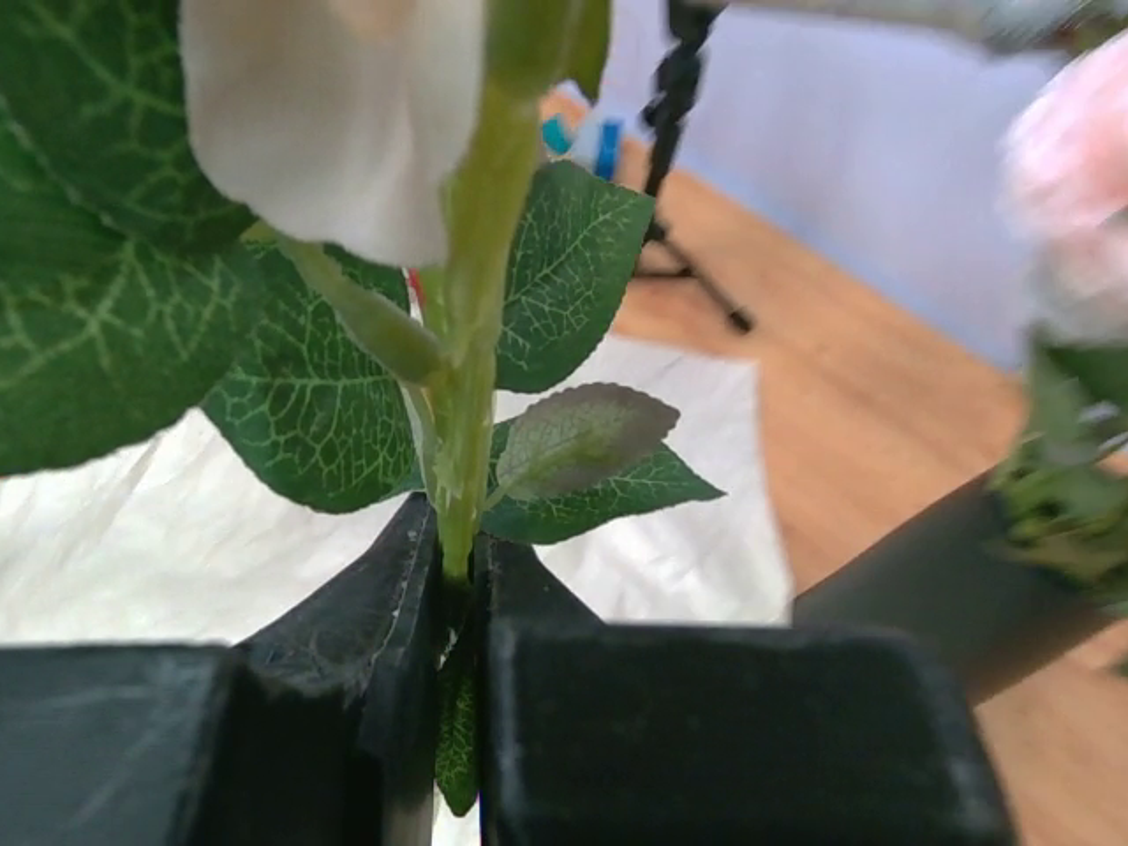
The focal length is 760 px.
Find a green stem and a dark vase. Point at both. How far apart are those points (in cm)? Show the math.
Green stem: at (492, 180), depth ≈ 6.6 cm
Dark vase: at (996, 615), depth ≈ 32.1 cm
Difference across the image ≈ 24.0 cm
Depth difference = 32.1 − 6.6 = 25.5 cm
Total distance = √(difference across the image² + depth difference²) = √(24.0² + 25.5²) = 35.0 cm
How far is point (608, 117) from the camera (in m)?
0.772
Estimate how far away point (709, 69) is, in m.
0.666
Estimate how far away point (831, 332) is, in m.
0.637
